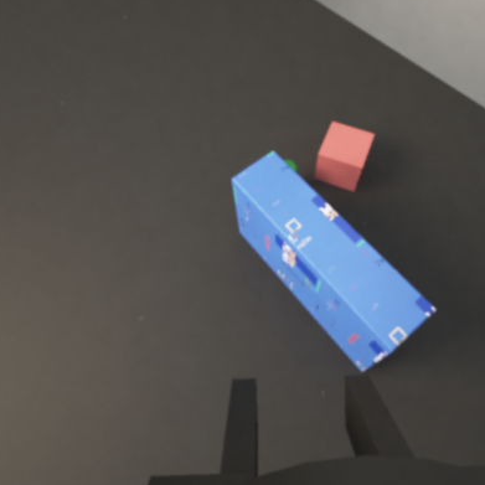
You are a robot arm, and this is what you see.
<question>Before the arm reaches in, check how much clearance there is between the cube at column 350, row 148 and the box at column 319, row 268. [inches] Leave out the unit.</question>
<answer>1.8</answer>
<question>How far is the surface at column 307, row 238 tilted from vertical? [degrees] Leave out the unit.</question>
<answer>90</answer>
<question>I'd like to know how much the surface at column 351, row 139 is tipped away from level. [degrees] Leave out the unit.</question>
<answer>0</answer>
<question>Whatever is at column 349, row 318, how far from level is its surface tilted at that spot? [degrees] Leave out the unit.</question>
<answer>90</answer>
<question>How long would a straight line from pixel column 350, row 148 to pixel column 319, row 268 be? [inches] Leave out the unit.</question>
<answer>5.2</answer>
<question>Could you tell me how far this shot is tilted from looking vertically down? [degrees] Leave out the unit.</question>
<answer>24</answer>
